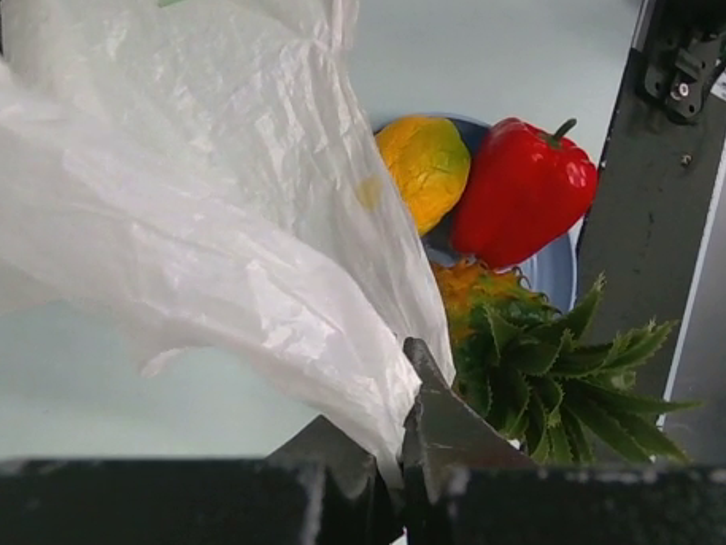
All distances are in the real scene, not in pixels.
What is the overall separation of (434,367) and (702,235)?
0.459m

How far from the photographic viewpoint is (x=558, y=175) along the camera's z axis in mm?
339

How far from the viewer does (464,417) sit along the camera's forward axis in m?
0.096

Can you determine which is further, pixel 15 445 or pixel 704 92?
pixel 704 92

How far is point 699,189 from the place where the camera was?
0.492m

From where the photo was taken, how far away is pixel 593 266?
45.1cm

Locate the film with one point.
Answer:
(181, 212)

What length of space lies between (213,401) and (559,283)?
236mm

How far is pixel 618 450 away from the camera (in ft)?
0.805

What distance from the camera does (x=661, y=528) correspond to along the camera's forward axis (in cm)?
3.1

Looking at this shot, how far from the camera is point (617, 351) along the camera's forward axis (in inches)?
8.82

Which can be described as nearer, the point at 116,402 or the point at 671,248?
the point at 116,402

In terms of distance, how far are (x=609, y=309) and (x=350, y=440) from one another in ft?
1.354

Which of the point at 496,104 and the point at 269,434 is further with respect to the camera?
the point at 496,104

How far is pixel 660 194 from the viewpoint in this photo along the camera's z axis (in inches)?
18.72

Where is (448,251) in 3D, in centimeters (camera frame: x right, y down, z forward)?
(5.5, -1.3, 39.1)

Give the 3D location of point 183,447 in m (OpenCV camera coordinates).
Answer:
(-0.098, 0.096, 0.345)
